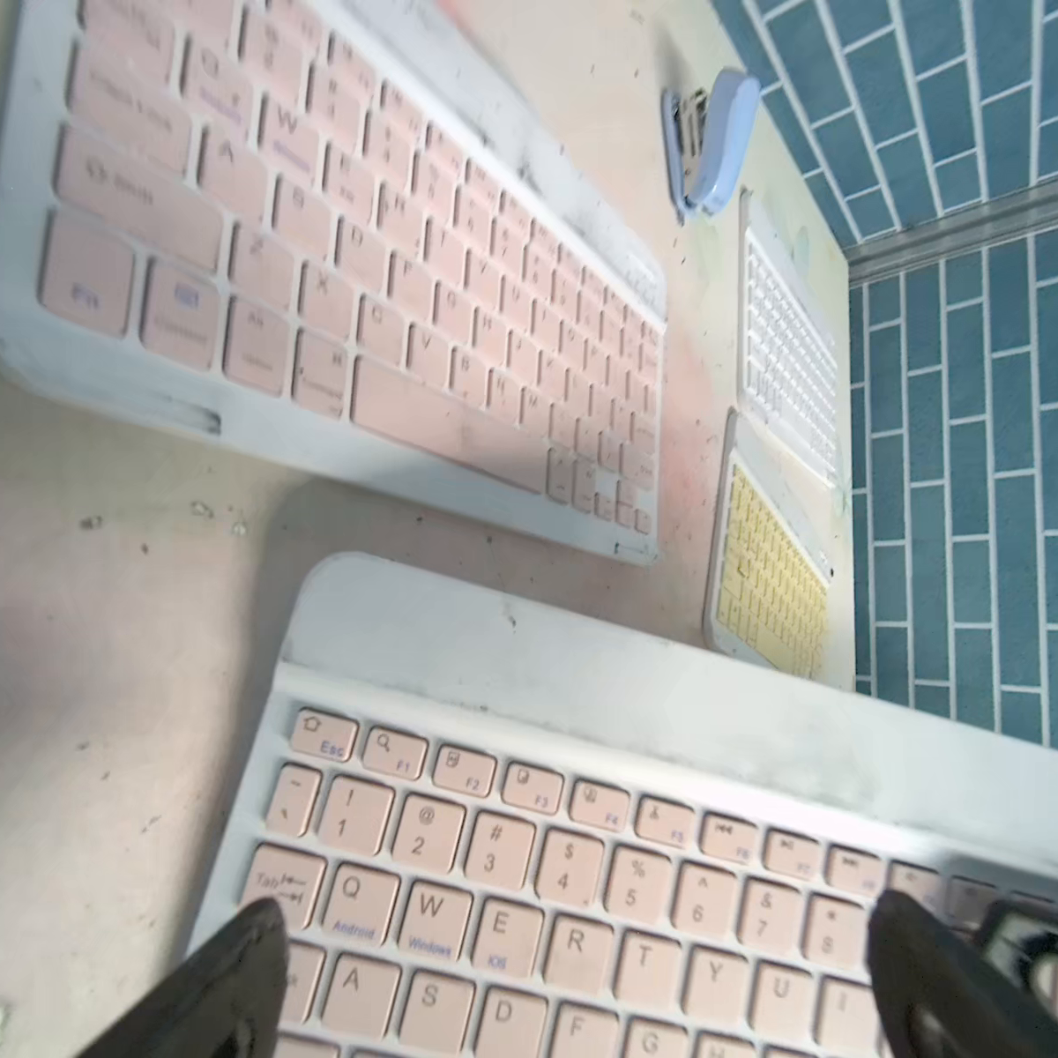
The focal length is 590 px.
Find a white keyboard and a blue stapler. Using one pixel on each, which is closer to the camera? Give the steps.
White keyboard: pixel (282, 266), depth ~ 14.8 cm
Blue stapler: pixel (705, 122), depth ~ 30.9 cm
Depths: 14.8 < 30.9
Closer to the camera: white keyboard
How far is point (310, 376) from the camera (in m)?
0.152
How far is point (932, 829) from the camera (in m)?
0.155
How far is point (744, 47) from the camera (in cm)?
44.9
